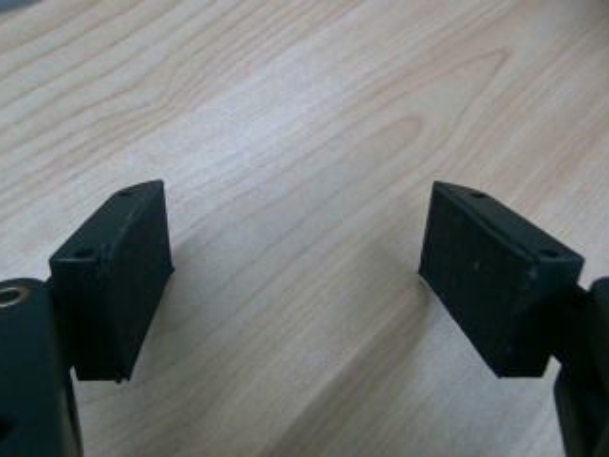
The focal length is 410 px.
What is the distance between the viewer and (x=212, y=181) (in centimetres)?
11.5

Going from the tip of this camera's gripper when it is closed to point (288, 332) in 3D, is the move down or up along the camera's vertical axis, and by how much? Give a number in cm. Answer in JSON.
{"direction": "down", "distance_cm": 3.0}

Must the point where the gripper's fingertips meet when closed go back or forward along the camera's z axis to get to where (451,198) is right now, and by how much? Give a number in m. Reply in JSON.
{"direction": "back", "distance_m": 0.020}

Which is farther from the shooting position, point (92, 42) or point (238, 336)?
point (92, 42)

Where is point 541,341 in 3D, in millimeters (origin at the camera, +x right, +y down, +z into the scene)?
(40, 19, 73)

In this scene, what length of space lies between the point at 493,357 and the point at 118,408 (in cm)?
7.7

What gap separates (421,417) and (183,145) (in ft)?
0.309

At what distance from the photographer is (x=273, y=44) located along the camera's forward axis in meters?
0.141

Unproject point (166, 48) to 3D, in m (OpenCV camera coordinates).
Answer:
(-0.046, -0.060, 0.134)

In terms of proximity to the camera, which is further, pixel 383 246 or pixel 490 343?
pixel 383 246

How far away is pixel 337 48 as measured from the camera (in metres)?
0.144

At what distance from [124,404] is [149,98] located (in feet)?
0.287

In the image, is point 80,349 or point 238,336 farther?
point 238,336

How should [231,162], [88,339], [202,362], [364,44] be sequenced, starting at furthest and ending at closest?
1. [364,44]
2. [231,162]
3. [202,362]
4. [88,339]

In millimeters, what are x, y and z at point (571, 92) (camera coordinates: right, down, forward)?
(92, -47, 149)

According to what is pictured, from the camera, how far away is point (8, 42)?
0.127 meters

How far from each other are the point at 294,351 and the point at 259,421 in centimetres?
1.7

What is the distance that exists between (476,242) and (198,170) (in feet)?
0.244

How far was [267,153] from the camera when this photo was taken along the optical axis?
0.121 m

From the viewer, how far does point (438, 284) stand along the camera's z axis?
0.309ft

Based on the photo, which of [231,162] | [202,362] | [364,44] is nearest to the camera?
[202,362]

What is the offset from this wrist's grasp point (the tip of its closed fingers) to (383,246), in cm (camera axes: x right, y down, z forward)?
(2.4, 0.9, 0.5)

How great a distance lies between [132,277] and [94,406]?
0.123ft

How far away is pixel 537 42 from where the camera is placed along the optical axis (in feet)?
0.519

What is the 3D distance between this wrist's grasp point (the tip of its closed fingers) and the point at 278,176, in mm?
15

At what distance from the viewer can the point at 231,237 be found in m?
0.108

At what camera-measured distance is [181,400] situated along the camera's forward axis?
0.090 meters
